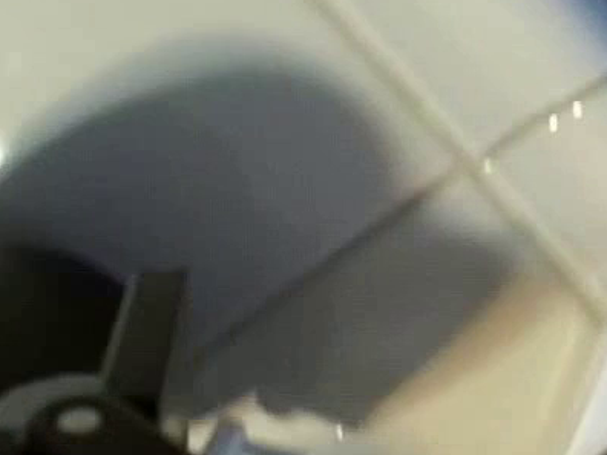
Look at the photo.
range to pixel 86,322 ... 11.6 in
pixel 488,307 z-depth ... 13.1 in
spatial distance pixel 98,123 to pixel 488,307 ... 5.0 in
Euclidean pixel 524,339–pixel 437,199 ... 2.0 in
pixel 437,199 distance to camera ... 12.6 in
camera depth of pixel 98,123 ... 12.7 in
